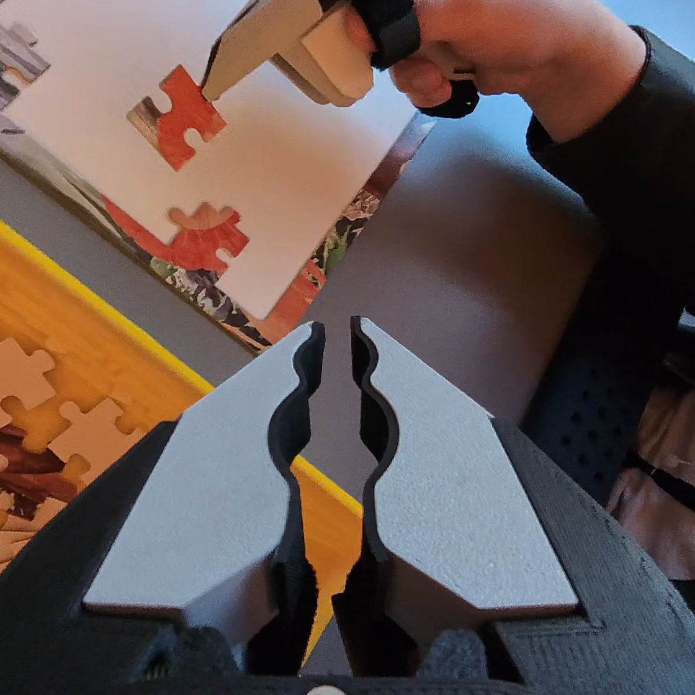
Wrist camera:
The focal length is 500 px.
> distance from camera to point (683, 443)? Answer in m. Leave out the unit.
0.428
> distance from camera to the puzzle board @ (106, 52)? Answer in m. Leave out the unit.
0.260
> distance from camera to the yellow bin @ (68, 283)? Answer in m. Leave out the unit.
0.149
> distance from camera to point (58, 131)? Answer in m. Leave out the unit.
0.244
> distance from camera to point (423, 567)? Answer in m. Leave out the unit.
0.067
